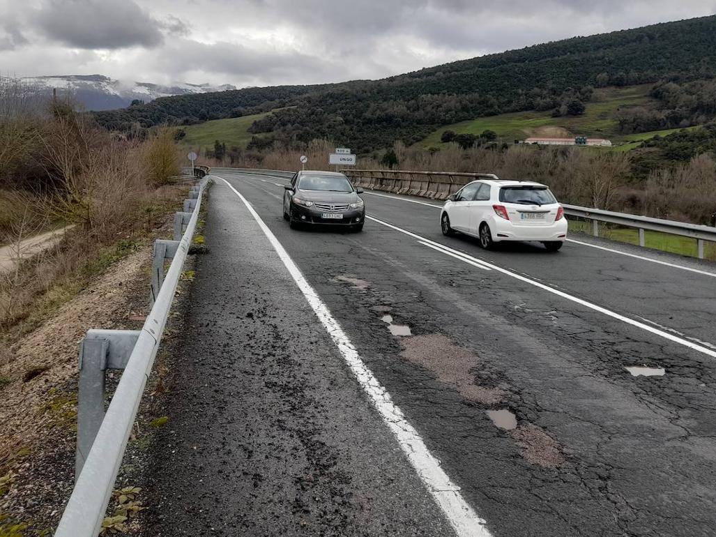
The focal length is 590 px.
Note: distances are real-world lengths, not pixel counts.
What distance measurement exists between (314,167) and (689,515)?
61540 mm

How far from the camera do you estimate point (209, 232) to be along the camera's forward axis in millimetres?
14364

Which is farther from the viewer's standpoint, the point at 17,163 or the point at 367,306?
the point at 17,163

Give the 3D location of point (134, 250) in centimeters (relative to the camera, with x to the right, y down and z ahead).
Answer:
(-489, -39, 1288)

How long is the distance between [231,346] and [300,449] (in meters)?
2.18

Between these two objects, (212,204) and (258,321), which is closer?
(258,321)

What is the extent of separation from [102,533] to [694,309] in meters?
7.54

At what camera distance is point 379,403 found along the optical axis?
4.44 m

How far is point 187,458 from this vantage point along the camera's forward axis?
11.6ft

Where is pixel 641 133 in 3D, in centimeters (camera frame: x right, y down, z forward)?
(3749, -1783, 7787)

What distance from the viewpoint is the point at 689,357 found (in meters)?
5.75

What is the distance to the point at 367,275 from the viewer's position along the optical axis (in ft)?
31.2

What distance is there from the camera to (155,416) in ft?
13.5

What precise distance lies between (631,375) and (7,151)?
4161 centimetres

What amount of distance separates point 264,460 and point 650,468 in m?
2.34

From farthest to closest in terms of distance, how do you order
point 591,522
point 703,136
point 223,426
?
point 703,136 > point 223,426 > point 591,522

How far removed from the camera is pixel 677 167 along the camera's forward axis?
51.2 m

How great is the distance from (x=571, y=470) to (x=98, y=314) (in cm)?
587

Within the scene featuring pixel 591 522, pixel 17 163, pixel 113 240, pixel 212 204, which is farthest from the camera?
pixel 17 163

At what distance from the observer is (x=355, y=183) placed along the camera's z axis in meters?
43.8

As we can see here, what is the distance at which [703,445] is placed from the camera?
392cm

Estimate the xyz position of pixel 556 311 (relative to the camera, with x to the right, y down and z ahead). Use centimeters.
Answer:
(252, 54, 746)
